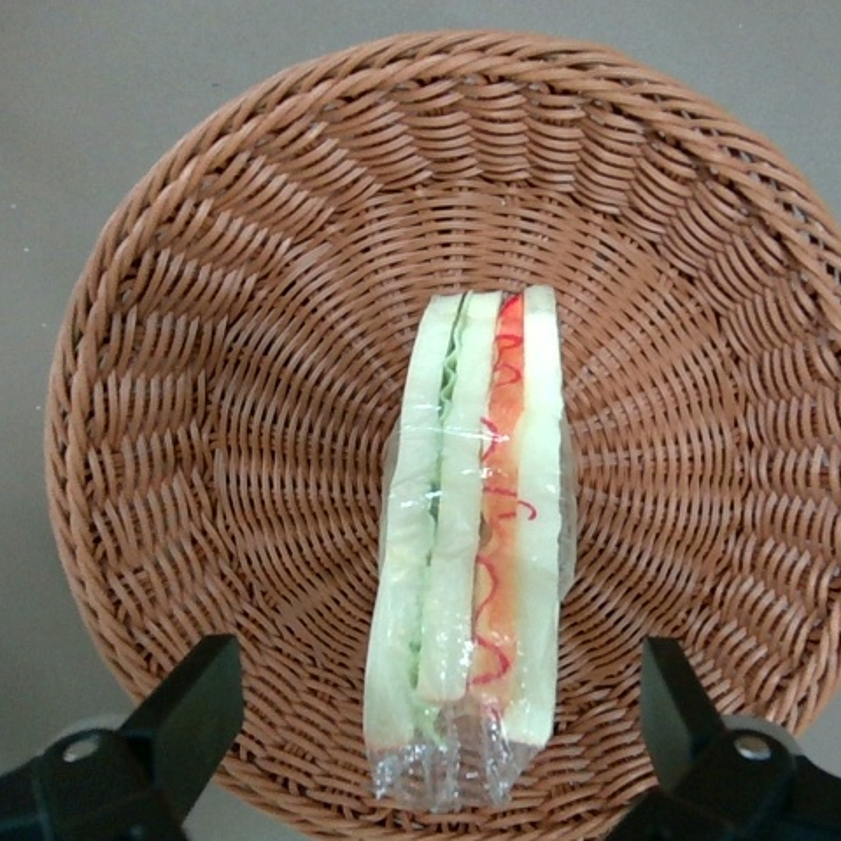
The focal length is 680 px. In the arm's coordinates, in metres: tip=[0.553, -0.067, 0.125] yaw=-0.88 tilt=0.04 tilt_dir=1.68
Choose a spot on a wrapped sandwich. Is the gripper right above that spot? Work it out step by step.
Wrapped sandwich: pixel (468, 563)
Spot straight below the gripper: (448, 637)
Error right in the picture ≈ 0.004 m
Error up in the picture ≈ 0.014 m
Picture right, in the arm's axes = (cos(yaw), sin(yaw)) = (cos(-0.88), sin(-0.88)) = (0.637, -0.771)
Picture up, in the arm's axes = (-sin(yaw), cos(yaw)) = (0.771, 0.637)
Move = error right * picture right + error up * picture up = 0.004 * (0.637, -0.771) + 0.014 * (0.771, 0.637) = (0.013, 0.006) m
Goal = tip + move = (0.553, -0.067) + (0.013, 0.006) = (0.566, -0.061) m
Distance to move = sqrt(0.013^2 + 0.006^2) = 0.014 m
Lined up (within 0.02 m)? 0.014 < 0.02, so yes
